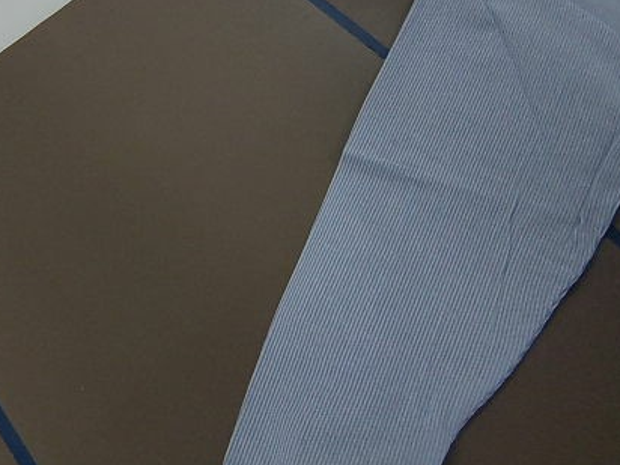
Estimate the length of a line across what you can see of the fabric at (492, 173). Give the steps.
Real span: about 18.5 cm
Endpoints: (363, 109), (604, 230)
Span in the image = sqrt((604 - 363)^2 + (230 - 109)^2) = 270 px
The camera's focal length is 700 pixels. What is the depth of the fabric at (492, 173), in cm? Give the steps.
Distance = focal length * real span / span in the image = 700 * 18.5 / 270 = 48.0 cm
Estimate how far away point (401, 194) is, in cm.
51.1
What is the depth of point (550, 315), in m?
0.455
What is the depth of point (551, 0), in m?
0.565
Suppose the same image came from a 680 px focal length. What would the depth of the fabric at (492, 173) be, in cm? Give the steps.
Distance = focal length * real span / span in the image = 680 * 18.5 / 270 = 46.6 cm
